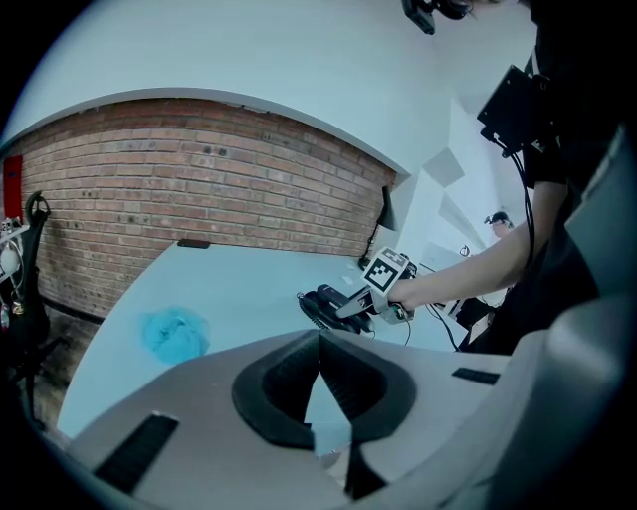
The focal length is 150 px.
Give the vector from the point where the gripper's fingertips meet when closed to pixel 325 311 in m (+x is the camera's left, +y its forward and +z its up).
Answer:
(-0.015, 0.283, -0.107)

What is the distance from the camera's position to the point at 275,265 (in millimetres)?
660

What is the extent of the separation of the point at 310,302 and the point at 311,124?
775mm

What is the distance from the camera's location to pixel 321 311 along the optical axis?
1.303 ft

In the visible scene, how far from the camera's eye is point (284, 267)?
2.186 feet

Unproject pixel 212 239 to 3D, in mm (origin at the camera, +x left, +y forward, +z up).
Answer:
(533, 674, 65)

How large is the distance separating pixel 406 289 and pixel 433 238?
174.0 cm

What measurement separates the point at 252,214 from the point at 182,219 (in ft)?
1.16

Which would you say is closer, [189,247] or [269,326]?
[269,326]

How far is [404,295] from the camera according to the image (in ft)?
0.93

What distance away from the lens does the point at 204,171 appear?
548mm

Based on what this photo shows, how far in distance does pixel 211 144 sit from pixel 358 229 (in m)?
0.98

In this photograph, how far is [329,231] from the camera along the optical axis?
931 mm

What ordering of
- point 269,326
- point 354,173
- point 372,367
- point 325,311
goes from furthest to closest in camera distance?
point 354,173 → point 325,311 → point 269,326 → point 372,367

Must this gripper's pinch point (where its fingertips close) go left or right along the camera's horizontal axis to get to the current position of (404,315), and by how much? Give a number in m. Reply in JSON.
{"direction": "right", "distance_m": 0.179}

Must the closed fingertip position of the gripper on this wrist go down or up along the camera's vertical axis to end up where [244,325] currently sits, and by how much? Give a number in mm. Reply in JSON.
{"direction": "down", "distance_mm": 124}

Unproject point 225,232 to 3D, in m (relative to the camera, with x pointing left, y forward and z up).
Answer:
(0.465, 0.689, 0.101)

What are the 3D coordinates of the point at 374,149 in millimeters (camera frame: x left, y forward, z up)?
(-311, 694, 557)

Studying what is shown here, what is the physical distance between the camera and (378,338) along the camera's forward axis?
0.39 m

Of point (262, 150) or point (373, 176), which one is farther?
point (373, 176)

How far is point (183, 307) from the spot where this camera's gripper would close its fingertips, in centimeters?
40.4

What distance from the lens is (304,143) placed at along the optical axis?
0.67m

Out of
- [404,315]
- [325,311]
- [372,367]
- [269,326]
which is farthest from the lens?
[325,311]

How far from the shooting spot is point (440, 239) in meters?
1.61

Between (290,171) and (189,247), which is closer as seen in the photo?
(189,247)

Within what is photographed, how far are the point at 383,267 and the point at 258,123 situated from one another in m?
0.81

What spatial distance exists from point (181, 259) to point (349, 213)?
0.92 m
